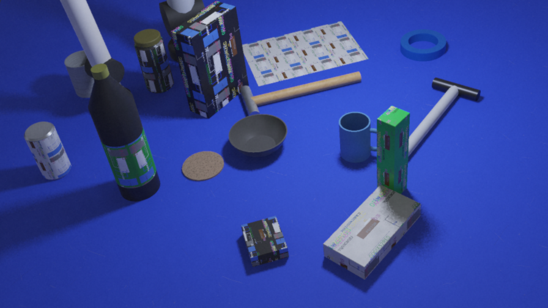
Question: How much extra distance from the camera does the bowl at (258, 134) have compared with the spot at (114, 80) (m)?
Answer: 0.26 m

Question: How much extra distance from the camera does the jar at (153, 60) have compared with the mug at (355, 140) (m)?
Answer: 0.24 m

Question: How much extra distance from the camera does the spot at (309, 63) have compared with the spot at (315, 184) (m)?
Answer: 0.34 m

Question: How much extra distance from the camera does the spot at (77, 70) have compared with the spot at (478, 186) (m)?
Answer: 0.33 m

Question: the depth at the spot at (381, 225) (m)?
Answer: 1.18 m

